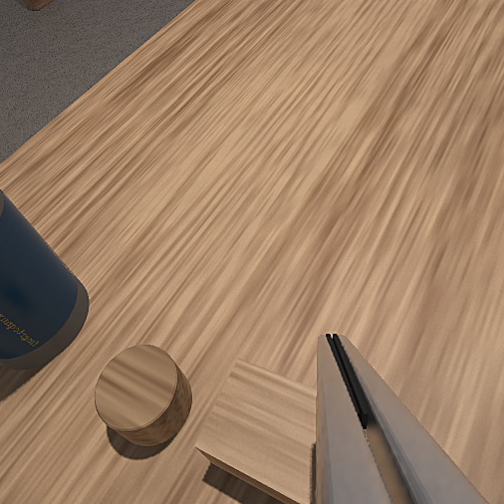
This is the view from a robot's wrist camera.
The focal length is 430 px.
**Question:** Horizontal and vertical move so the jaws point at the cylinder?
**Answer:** Slide 6.8 centimeters left and 6.1 centimeters down.

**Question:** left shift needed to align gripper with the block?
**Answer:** Yes

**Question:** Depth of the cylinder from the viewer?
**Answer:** 19.2 centimeters from the camera.

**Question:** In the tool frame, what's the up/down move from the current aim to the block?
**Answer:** About 5.7 centimeters down.

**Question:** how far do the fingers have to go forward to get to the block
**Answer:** 2.3 centimeters more.

